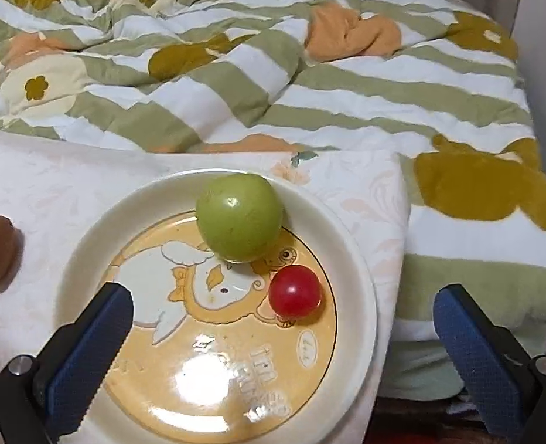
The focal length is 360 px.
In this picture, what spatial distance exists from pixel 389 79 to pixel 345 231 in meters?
0.531

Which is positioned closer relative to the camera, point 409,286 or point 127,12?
point 409,286

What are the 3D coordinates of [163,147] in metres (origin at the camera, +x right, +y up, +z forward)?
(-0.163, 0.107, 0.507)

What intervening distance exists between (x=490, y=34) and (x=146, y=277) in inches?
37.06

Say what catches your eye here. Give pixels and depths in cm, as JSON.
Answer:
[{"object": "cream plate", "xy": [75, 273], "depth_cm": 21.8}, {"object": "small red tomato", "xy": [294, 291], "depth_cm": 20.3}, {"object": "striped flowered quilt", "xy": [280, 68], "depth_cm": 62.3}, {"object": "green fruit", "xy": [240, 217], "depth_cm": 20.8}]

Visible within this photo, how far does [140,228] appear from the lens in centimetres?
25.2

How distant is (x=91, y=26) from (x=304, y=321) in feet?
3.182

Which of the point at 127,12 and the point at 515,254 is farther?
the point at 127,12

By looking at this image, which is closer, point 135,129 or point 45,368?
point 45,368

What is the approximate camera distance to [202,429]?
18.5 cm

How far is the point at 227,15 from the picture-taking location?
0.760m

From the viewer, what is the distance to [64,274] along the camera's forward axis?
21.0 cm

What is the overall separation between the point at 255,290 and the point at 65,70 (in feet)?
2.433

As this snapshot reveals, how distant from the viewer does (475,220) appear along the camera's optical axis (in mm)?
363

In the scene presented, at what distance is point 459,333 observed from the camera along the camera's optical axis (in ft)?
0.305

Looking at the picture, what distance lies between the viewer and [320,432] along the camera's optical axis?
6.16 inches

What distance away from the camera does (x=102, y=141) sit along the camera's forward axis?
20.16 inches

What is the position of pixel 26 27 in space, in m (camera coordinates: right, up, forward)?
(-0.769, 0.568, 0.791)
